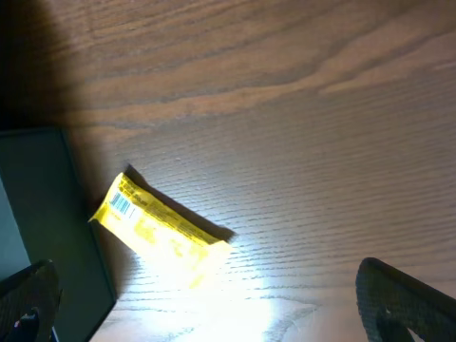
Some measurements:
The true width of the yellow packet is 5 cm.
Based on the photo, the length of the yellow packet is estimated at 11 cm.
